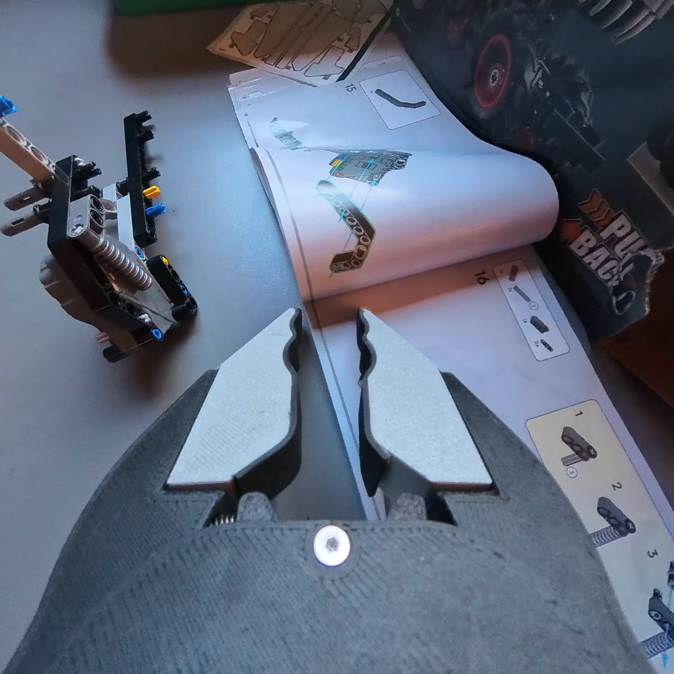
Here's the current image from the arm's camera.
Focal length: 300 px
> I'd like to know the distance between point x=502, y=64 and point x=433, y=502. Use cm.
19.8 centimetres
> Determine whether point x=398, y=474 or point x=502, y=64 is closer to the camera.
point x=398, y=474
> Depth of point x=642, y=590 from the viewer in cm?
12.3 centimetres
> Between point x=433, y=502 and point x=90, y=287, how much farther out is the latter in cm?
4.3 centimetres
> Estimate the distance between the camera and point x=638, y=508. Use cm.
13.2 centimetres
